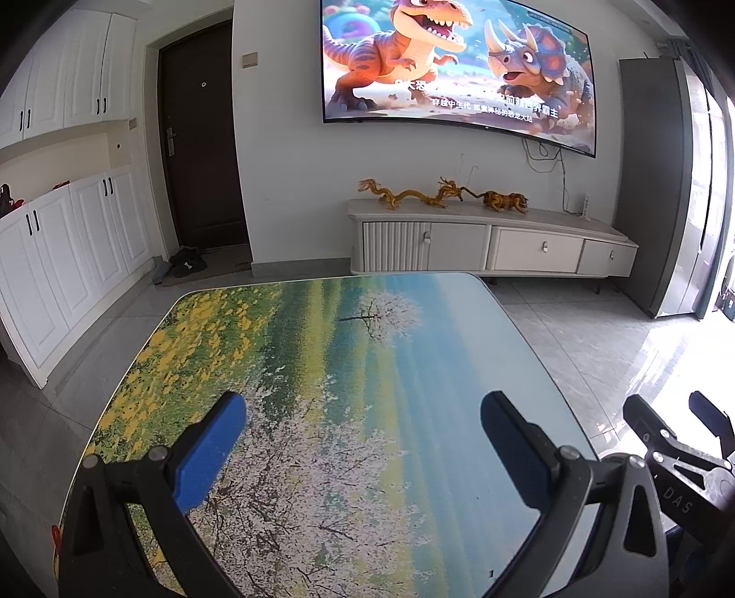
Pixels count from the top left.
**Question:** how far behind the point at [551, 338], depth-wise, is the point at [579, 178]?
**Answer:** About 0.186 metres.

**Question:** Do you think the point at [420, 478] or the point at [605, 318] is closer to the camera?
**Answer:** The point at [420, 478].

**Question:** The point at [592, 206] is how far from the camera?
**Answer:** About 1.299 metres.

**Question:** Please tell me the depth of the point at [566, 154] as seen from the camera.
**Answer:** About 1.142 metres.

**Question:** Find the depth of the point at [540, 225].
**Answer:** About 1.121 metres.

